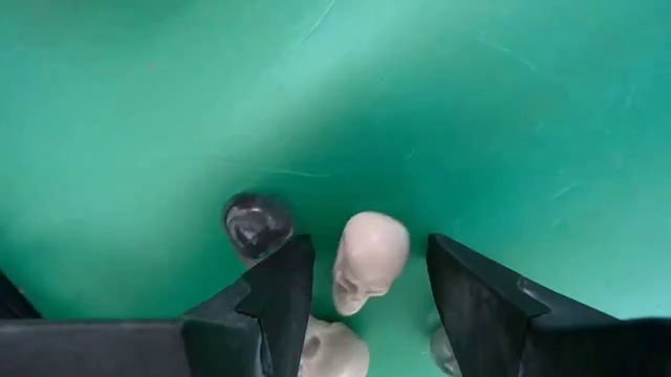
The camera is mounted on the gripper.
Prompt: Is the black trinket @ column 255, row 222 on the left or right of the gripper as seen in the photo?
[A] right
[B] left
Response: [B] left

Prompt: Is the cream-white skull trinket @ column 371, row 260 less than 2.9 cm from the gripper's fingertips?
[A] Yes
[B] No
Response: [A] Yes

